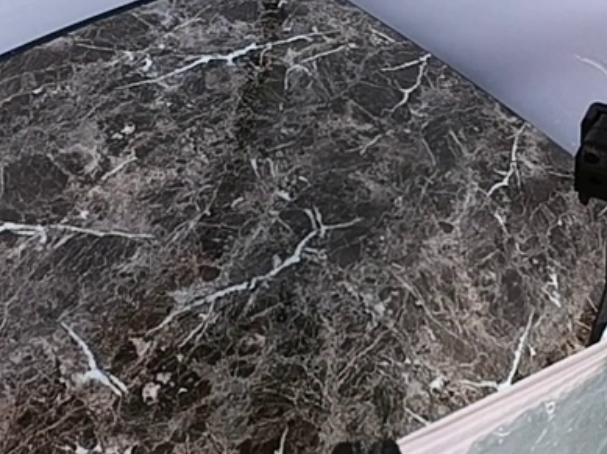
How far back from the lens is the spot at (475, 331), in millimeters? 462 millimeters
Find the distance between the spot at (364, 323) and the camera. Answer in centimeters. 43.8 centimeters
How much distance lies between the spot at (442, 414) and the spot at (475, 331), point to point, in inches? 3.7 inches
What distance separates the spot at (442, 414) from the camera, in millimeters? 403 millimeters
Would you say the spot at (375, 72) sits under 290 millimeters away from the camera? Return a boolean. false
